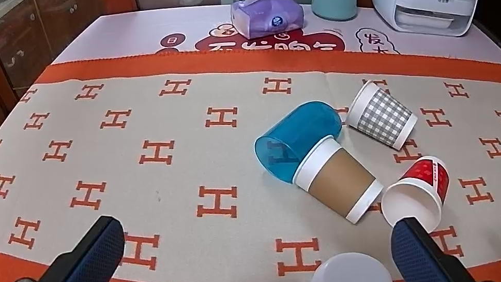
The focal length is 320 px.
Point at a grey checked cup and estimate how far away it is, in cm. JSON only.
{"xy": [382, 116], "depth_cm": 39.2}
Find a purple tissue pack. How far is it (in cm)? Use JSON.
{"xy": [267, 16], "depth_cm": 63.9}
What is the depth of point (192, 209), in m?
0.359
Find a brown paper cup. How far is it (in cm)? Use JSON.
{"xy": [338, 180], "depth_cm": 31.7}
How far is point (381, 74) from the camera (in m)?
0.551
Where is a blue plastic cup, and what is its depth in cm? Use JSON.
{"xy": [297, 139], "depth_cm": 35.9}
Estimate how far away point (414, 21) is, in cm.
66.6
